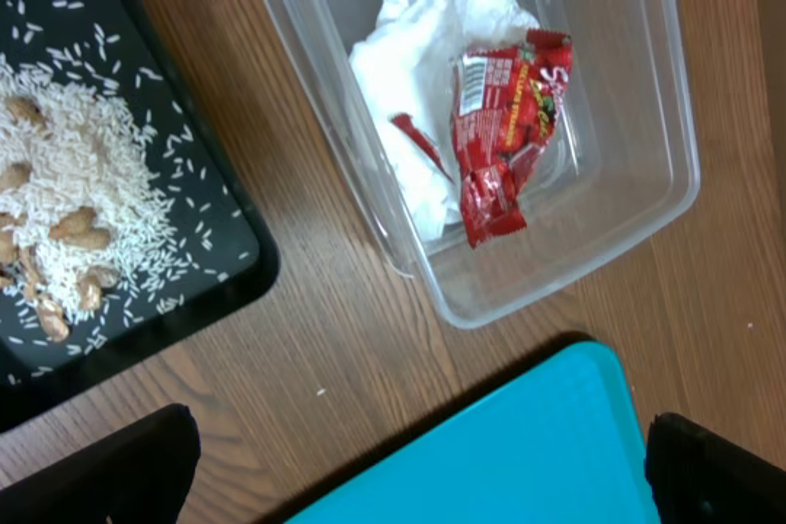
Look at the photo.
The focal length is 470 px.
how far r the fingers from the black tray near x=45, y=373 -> ~28.6cm
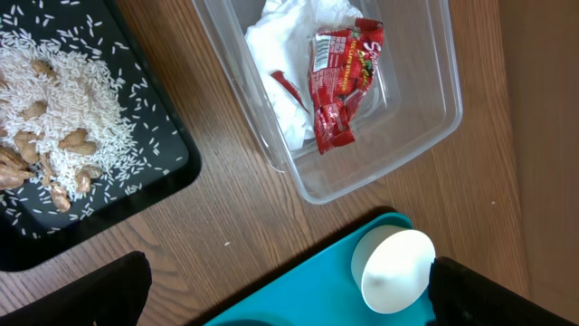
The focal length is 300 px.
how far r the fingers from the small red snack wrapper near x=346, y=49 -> ~22.7cm
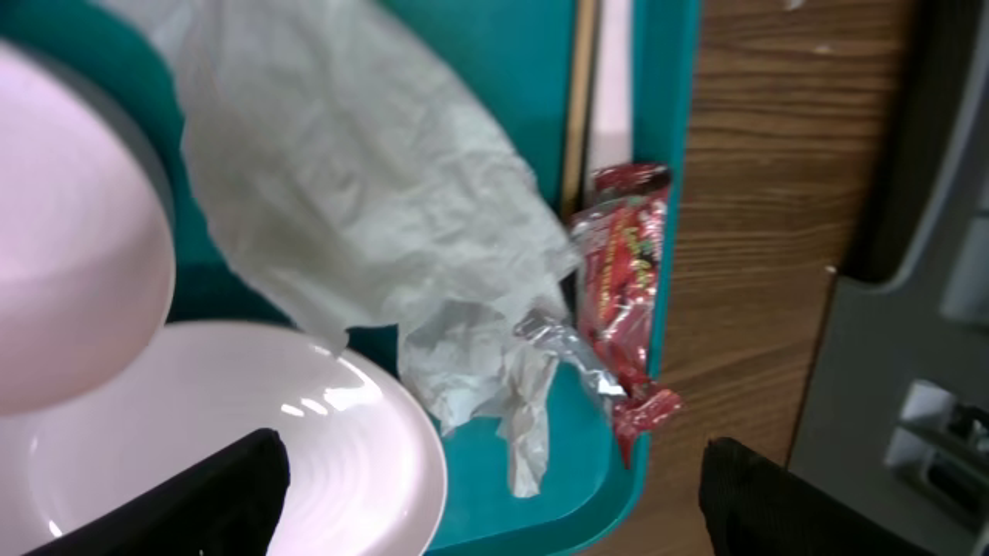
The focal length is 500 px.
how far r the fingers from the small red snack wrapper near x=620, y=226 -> ~14.3cm
